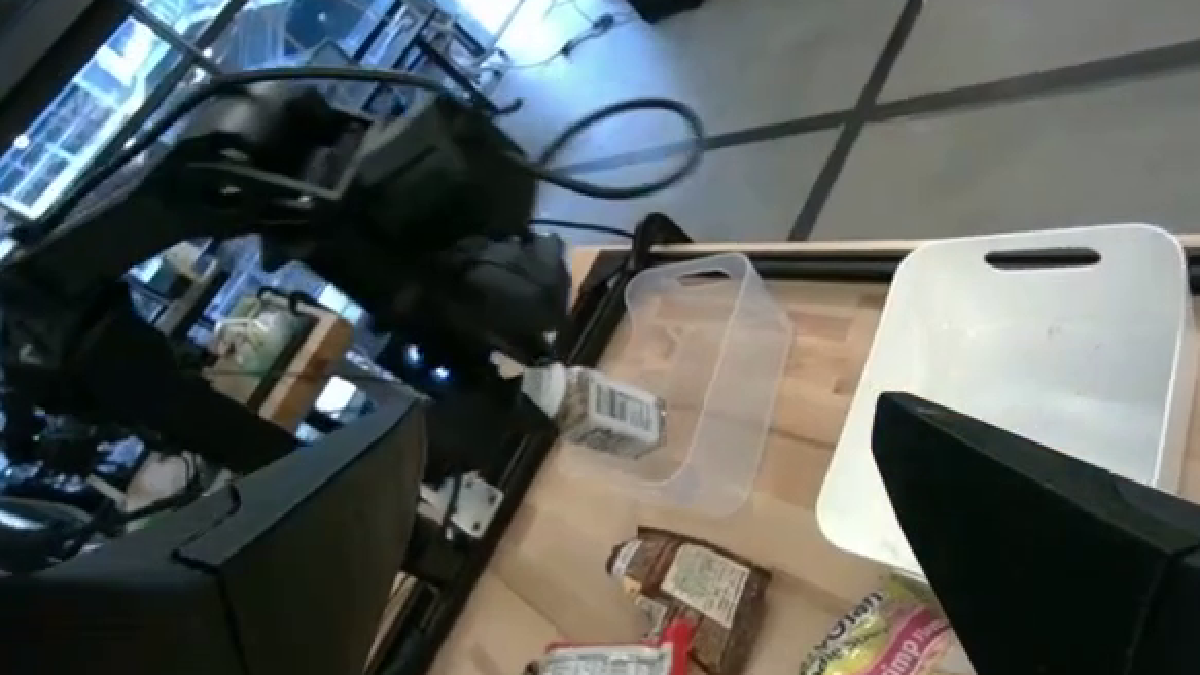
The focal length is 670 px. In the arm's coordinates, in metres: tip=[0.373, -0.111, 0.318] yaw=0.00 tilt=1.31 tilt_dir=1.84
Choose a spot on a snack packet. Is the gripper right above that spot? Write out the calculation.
Snack packet: at (690, 581)
Going straight down, the gripper lands: below the picture
Error right in the picture ≈ -0.223 m
Error up in the picture ≈ 0.161 m
Picture right, in the arm's axes = (cos(yaw), sin(yaw)) = (cos(0.00), sin(0.00)) = (1.000, 0.000)
Picture up, in the arm's axes = (-sin(yaw), cos(yaw)) = (0.000, 1.000)
Move = error right · picture right + error up · picture up = -0.223 · (1.000, 0.000) + 0.161 · (0.000, 1.000) = (-0.223, 0.161) m
New position = tip + move = (0.373, -0.111) + (-0.223, 0.161) = (0.150, 0.050) m
Distance to move = √((-0.223)² + 0.161²) = 0.275 m
Lined up (within 0.02 m)? 0.275 ≥ 0.02, so no
